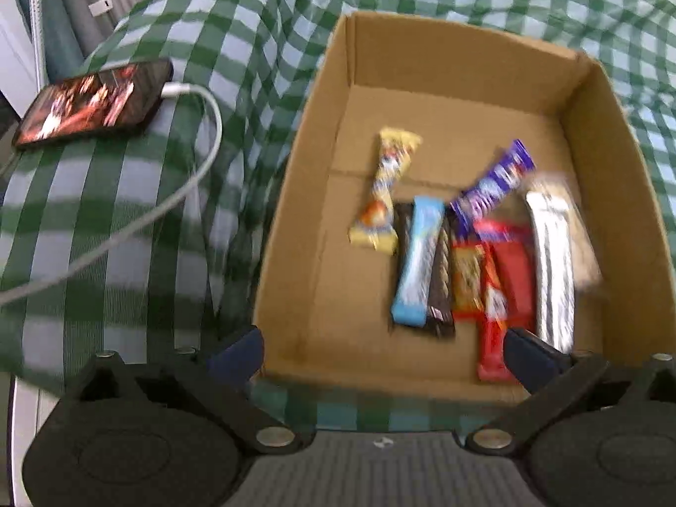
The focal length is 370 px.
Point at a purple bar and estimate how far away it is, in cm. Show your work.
Position in the image: (492, 186)
Edges: (478, 179), (501, 201)
Size in pixels = √((501 − 478)² + (201 − 179)²) = 32 px
Real size ≈ 3.0 cm
Distance from the camera = focal length × real size ÷ size in pixels = 370 × 3.0 ÷ 32 = 34.7 cm
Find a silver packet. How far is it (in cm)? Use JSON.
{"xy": [550, 266], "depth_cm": 28.0}
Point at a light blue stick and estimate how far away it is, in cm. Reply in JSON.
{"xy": [419, 260], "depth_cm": 29.2}
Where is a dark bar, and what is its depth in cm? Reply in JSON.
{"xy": [443, 285], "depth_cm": 28.9}
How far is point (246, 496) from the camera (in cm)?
4.2
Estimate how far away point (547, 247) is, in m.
0.286
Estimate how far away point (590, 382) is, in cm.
7.5
